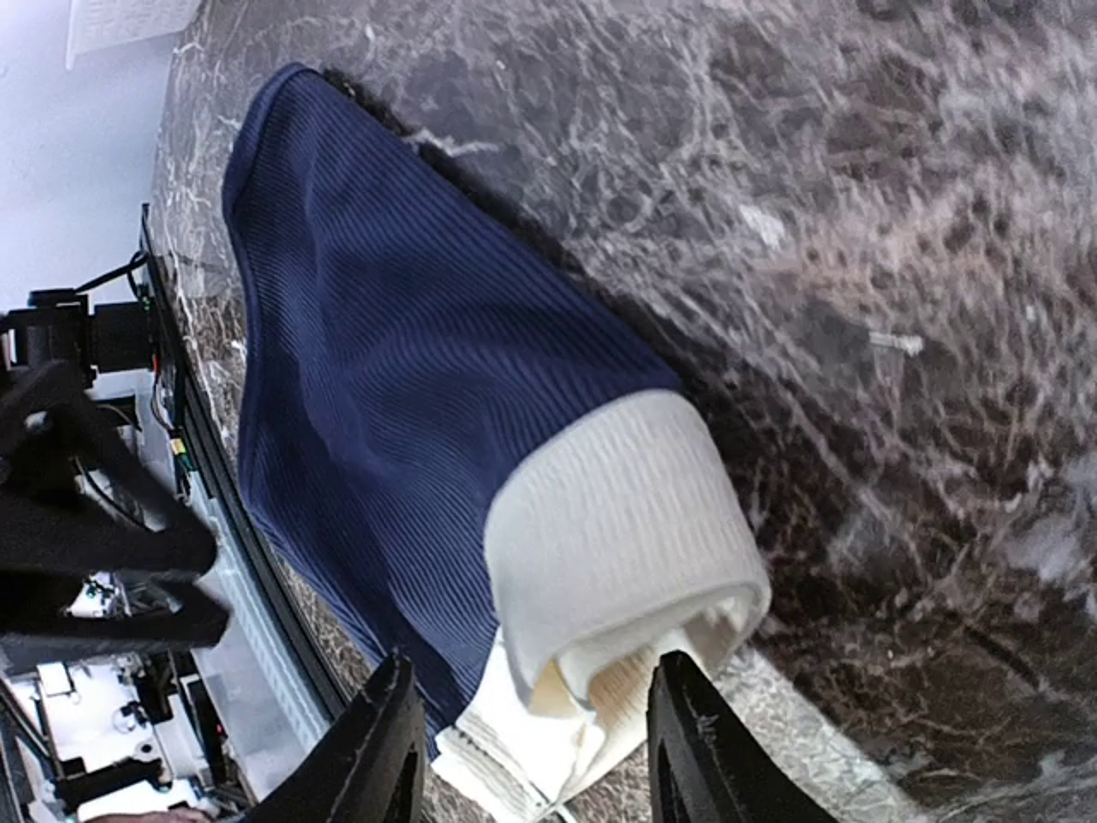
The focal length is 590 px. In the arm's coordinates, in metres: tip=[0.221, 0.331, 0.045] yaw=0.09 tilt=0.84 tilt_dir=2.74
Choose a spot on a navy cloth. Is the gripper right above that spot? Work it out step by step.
Navy cloth: at (420, 350)
Where the gripper would land: (542, 704)
Offset right in the image ≈ -0.051 m
Offset up in the image ≈ 0.063 m
Image right, in the arm's axes = (cos(yaw), sin(yaw)) = (cos(0.09), sin(0.09)) = (0.996, 0.090)
Image up, in the arm's axes = (-sin(yaw), cos(yaw)) = (-0.090, 0.996)
Move = offset right × image right + offset up × image up = -0.051 × (0.996, 0.090) + 0.063 × (-0.090, 0.996) = (-0.056, 0.058) m
Goal = tip + move = (0.221, 0.331) + (-0.056, 0.058) = (0.165, 0.389) m
Length of the move = √((-0.056)² + 0.058²) = 0.081 m
Lined up (within 0.02 m)? 0.081 ≥ 0.02, so no
